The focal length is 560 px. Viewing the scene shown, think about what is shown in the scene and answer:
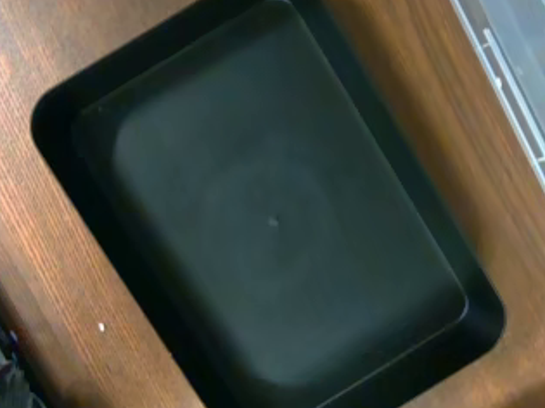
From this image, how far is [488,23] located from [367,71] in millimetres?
95

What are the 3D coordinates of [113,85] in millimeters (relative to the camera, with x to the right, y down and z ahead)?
(-99, -74, 357)

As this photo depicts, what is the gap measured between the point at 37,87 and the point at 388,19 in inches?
9.10

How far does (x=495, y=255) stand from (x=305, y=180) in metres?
0.140

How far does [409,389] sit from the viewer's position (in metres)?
0.363

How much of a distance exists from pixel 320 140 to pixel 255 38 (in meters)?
0.078

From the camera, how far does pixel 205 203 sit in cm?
37.0

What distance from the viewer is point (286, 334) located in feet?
1.237

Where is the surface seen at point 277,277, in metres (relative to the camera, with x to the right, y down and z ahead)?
(0.004, 0.048, 0.374)

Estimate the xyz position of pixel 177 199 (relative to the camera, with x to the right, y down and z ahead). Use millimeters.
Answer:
(-61, -3, 370)

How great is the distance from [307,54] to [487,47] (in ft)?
0.391

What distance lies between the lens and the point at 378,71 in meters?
0.366

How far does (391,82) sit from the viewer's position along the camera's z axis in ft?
1.202

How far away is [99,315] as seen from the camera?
0.377 m

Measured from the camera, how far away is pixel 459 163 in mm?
370

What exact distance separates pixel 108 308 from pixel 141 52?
0.545 feet

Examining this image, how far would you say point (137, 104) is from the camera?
0.365 metres

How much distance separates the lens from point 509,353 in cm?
37.9
